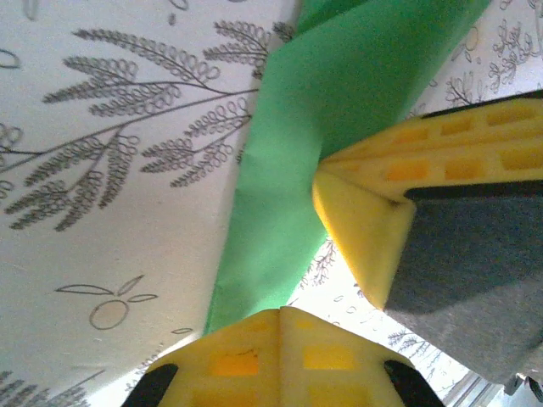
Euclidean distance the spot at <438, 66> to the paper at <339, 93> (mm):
52
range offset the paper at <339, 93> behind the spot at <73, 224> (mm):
27
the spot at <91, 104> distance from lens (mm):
66
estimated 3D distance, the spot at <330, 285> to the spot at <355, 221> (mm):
51
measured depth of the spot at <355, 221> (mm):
82
